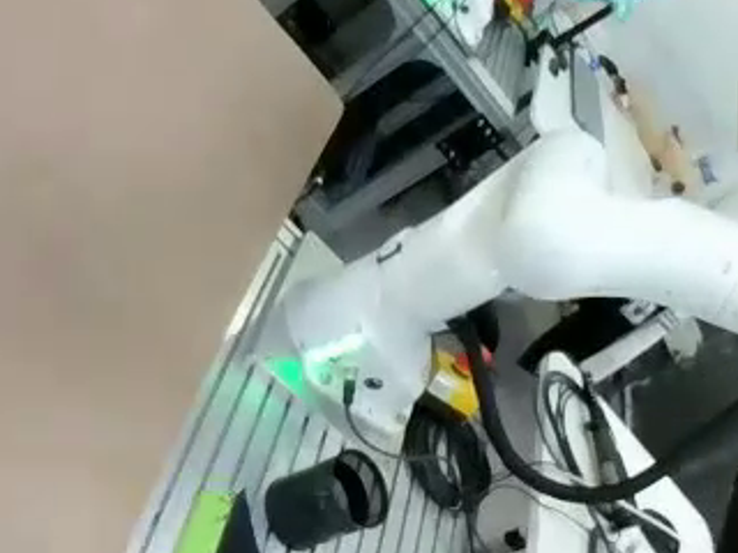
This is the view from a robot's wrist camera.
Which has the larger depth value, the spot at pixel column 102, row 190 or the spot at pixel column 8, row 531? the spot at pixel column 102, row 190
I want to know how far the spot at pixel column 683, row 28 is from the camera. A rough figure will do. around 2685 mm
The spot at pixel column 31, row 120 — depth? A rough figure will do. around 654 mm
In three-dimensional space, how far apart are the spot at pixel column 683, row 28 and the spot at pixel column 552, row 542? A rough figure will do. around 2219 mm
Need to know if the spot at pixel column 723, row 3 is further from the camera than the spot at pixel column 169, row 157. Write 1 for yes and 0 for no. 1
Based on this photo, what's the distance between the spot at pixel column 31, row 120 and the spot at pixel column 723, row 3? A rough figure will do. around 2571 mm
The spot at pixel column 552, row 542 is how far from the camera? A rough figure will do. around 1050 mm
